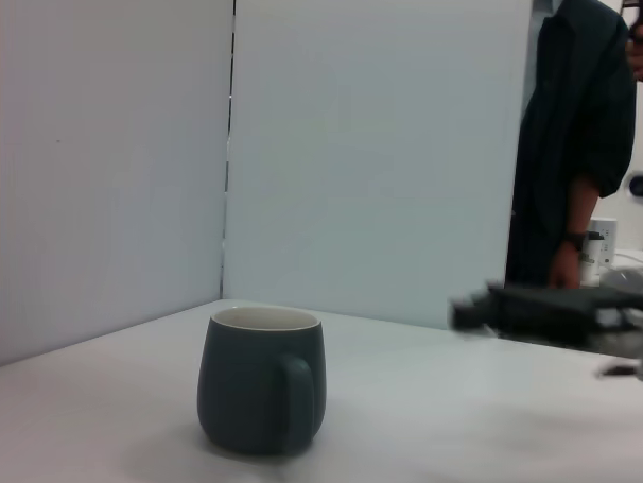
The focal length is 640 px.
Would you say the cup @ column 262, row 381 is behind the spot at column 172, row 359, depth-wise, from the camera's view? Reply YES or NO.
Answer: NO
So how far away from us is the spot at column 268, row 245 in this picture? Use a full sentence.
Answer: The z-distance from the camera to the spot at column 268, row 245 is 930 mm.
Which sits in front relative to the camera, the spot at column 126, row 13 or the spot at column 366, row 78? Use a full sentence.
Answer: Comparing the spot at column 126, row 13 and the spot at column 366, row 78, the smaller distance from the camera belongs to the spot at column 126, row 13.
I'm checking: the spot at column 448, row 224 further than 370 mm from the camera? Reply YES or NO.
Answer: YES
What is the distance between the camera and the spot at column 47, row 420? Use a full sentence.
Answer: The spot at column 47, row 420 has a depth from the camera of 487 mm.
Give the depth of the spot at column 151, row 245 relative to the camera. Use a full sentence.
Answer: The spot at column 151, row 245 has a depth from the camera of 779 mm.
